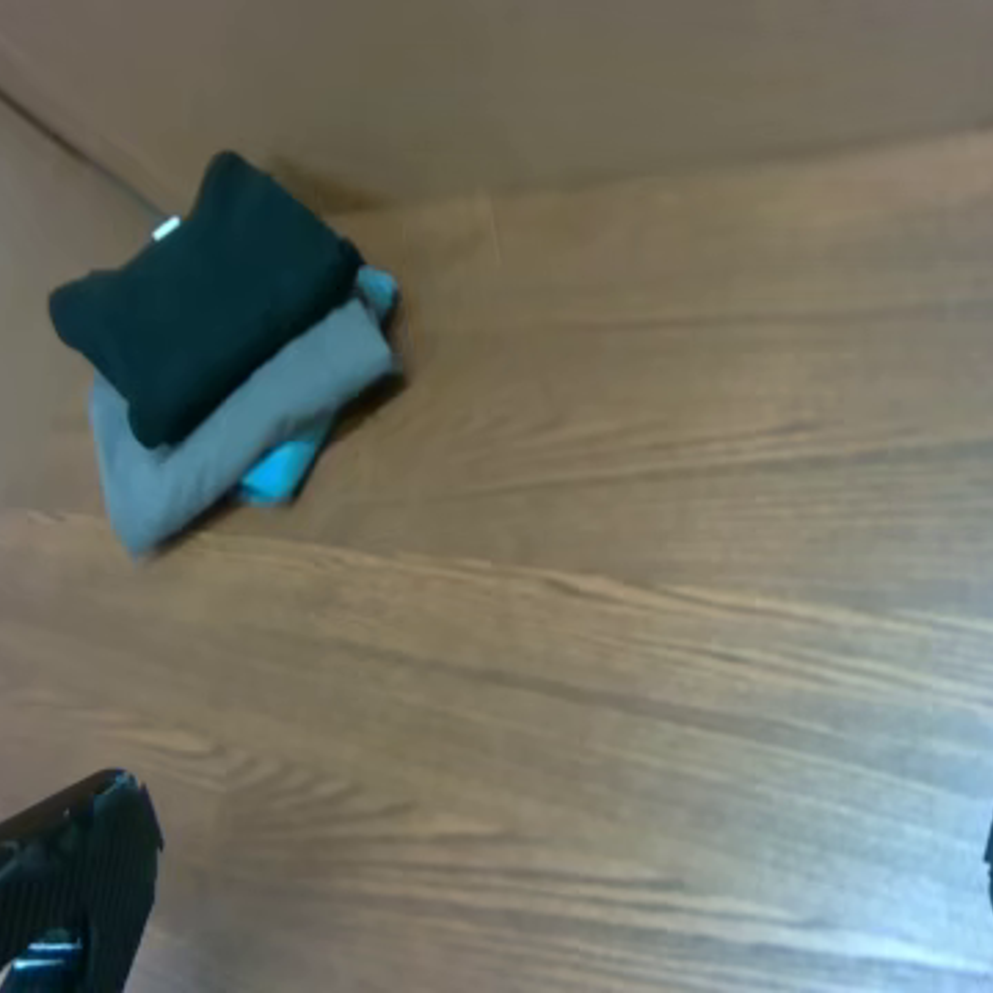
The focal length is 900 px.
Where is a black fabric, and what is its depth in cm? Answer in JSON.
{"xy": [177, 321], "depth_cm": 73.5}
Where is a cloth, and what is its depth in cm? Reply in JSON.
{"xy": [166, 484], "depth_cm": 73.8}
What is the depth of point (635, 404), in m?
0.64
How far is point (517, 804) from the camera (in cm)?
52.7
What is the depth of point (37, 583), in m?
0.85
